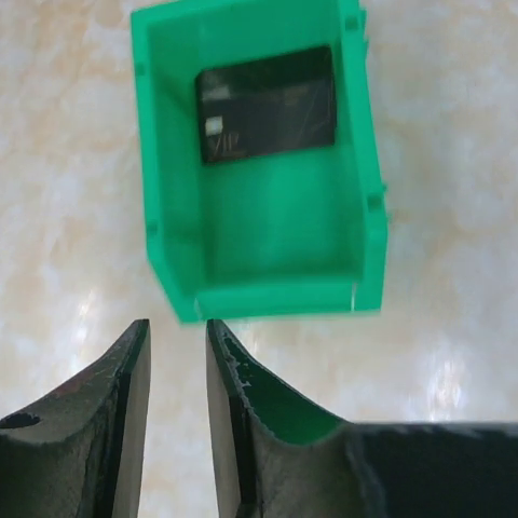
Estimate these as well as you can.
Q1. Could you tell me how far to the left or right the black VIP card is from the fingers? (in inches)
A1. 2.2 to the right

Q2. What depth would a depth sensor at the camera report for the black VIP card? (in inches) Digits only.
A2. 11.8

